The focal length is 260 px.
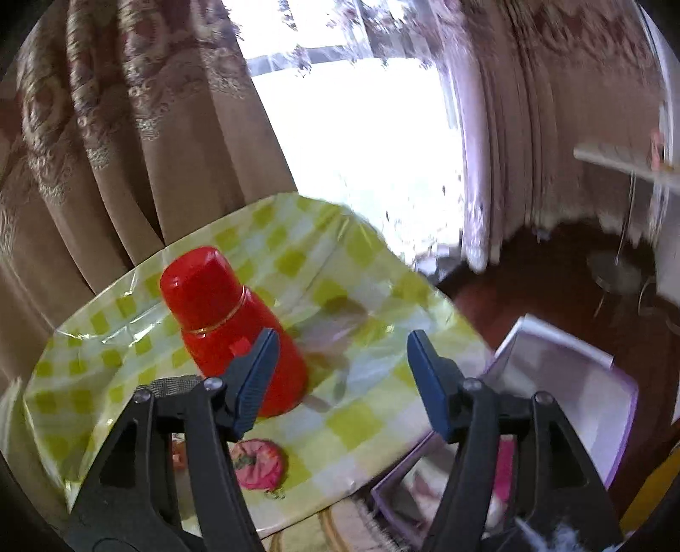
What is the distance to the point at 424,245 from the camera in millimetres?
1250

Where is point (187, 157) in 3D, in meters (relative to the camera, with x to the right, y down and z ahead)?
(-0.366, -0.253, 0.497)

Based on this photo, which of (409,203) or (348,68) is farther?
(409,203)

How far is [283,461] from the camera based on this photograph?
0.824ft

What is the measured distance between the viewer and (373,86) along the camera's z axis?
0.789 metres

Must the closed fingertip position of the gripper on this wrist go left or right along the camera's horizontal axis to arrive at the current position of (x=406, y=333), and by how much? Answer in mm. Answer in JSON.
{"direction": "right", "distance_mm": 94}

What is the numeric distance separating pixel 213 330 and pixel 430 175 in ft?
3.654

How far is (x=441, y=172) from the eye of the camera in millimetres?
1124

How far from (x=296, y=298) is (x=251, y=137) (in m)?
0.391

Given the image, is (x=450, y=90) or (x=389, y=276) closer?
(x=389, y=276)

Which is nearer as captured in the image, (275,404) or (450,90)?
(275,404)

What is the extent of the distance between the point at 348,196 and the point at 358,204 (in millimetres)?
60

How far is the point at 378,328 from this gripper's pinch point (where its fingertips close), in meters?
0.291

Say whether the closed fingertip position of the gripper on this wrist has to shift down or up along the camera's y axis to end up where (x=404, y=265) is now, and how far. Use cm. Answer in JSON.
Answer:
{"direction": "up", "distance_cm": 3.7}

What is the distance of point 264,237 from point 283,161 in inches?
7.54

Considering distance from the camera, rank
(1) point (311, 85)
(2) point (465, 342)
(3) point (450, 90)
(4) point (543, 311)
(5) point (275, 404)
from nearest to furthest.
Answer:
(5) point (275, 404)
(2) point (465, 342)
(1) point (311, 85)
(3) point (450, 90)
(4) point (543, 311)

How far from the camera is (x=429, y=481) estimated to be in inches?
8.49

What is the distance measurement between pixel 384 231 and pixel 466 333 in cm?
75.0

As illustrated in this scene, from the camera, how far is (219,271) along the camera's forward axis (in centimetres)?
25.0

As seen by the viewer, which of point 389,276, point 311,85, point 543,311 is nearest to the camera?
point 389,276

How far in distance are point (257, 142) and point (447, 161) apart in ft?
2.910

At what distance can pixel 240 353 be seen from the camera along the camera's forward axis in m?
0.241

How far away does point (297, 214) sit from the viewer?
0.547m

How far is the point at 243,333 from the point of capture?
25.7cm

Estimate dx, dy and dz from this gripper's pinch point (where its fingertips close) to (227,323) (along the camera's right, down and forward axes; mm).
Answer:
(-122, 24, 121)

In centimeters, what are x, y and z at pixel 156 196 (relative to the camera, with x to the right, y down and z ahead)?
(-43.0, -15.9, 47.7)

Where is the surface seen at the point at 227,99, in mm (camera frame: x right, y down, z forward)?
(-267, -383, 473)
